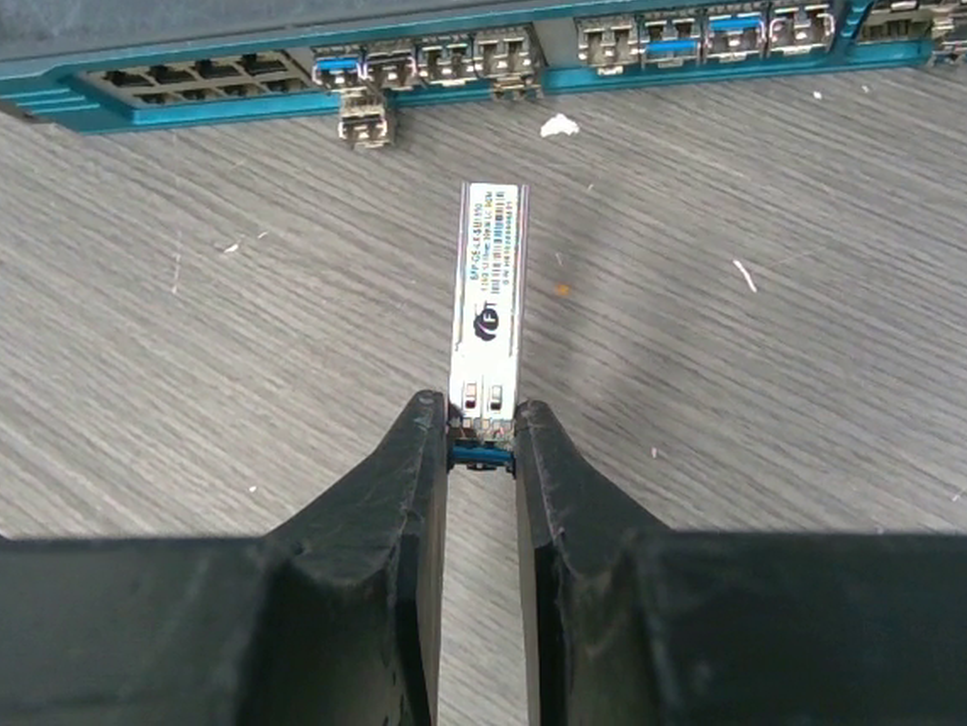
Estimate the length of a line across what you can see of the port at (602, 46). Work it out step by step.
Physical size ≈ 1.5 cm
Endpoints: (578, 48), (639, 44)
Size in pixels = √((639 - 578)² + (48 - 44)²) = 61 px
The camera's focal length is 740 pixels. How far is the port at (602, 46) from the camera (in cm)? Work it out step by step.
Distance = focal length · physical size / size in pixels = 740 · 1.5 / 61 = 18.2 cm
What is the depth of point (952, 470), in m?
0.174
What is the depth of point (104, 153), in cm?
23.7
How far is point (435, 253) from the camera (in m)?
0.209
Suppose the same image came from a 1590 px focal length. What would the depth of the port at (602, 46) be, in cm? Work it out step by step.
Distance = focal length · physical size / size in pixels = 1590 · 1.5 / 61 = 39.1 cm
